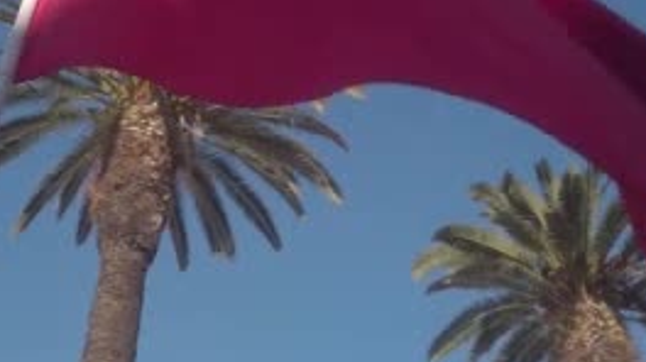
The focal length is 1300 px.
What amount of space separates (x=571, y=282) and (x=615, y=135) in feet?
70.1

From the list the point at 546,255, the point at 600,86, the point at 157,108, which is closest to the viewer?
the point at 600,86

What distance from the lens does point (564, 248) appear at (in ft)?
100

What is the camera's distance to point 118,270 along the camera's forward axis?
22529 mm

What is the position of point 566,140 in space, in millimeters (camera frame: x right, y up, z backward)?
(1739, 291, -9334)

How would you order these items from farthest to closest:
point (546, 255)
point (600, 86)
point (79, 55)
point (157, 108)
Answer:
point (546, 255) → point (157, 108) → point (600, 86) → point (79, 55)

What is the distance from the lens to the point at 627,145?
9534 mm

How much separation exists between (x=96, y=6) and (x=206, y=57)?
2.84 ft

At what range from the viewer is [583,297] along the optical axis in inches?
1188

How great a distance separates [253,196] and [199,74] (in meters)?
19.5

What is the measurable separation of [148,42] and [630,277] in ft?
76.7

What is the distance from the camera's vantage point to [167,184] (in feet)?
78.1

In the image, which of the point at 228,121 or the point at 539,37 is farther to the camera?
the point at 228,121

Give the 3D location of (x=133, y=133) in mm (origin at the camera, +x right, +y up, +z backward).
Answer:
(-3505, 885, -23942)

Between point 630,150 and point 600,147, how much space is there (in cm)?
27

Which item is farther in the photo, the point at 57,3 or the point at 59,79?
the point at 59,79

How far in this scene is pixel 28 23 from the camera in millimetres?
8121

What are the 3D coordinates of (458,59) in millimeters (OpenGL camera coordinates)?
(997, 892, -9557)

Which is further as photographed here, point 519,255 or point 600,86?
point 519,255

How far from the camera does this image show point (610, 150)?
945 cm

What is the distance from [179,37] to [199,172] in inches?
748

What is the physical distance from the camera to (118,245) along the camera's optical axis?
2274 centimetres

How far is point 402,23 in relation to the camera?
9.66 m
